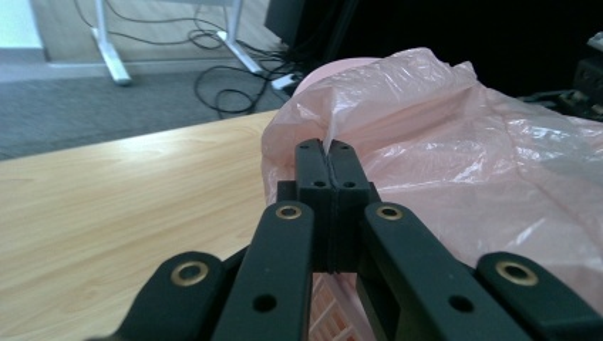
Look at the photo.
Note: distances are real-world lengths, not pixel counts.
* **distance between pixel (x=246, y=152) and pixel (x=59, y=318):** 30.2cm.
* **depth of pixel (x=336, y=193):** 8.6cm.
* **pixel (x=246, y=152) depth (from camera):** 49.3cm.
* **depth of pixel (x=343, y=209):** 8.7cm.
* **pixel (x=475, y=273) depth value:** 6.1cm.
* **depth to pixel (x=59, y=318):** 27.0cm.
